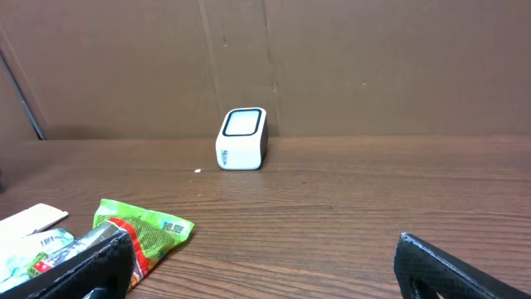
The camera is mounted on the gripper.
Query: how much distance between gripper fingers and the green packet located at <158, 229>
Round it. Tell me briefly.
Result: Around 31 centimeters to the green packet located at <158, 229>.
